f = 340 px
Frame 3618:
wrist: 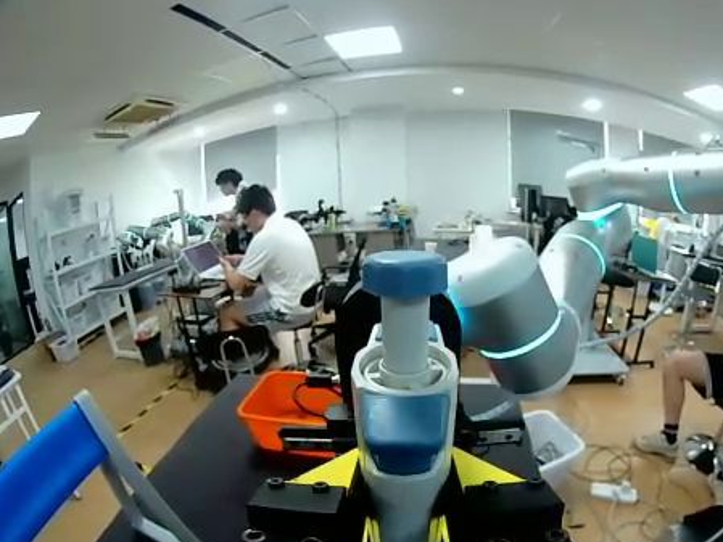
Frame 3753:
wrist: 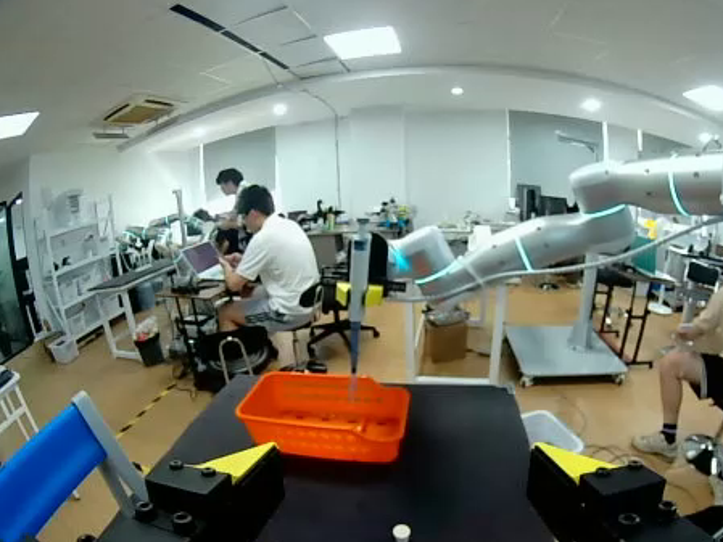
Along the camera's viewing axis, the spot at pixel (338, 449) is fifty centimetres out.
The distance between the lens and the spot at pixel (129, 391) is two hundred sixteen centimetres.
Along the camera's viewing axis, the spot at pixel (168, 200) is five hundred thirty-seven centimetres out.
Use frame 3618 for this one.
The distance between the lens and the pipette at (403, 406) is seven centimetres.
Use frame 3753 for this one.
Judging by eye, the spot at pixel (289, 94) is three hundred seventy-four centimetres from the camera.
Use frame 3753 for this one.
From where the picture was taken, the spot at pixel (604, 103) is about three hundred twenty-six centimetres away.
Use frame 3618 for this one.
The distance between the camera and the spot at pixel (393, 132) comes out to four hundred eighty-nine centimetres.
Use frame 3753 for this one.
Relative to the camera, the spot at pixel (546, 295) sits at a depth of three hundred sixty-six centimetres.
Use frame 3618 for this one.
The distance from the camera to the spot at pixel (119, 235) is two hundred sixty-four centimetres.
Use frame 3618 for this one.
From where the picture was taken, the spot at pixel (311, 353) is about two hundred sixty centimetres away.
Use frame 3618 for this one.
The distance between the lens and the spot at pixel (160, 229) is two hundred fifty-four centimetres.
